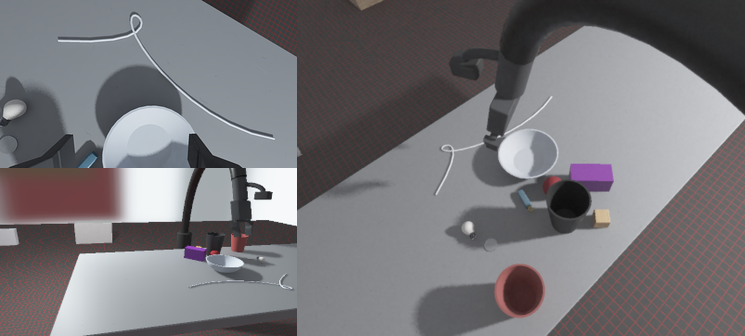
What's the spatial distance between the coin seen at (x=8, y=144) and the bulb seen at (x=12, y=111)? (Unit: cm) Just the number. 5.5
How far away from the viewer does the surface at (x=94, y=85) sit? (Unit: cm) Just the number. 24.0
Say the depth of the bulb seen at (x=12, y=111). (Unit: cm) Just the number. 20.5
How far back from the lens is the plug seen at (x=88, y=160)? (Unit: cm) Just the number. 22.1
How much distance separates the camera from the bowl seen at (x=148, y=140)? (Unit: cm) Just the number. 23.8
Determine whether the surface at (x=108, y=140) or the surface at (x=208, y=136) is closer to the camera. surface at (x=108, y=140)
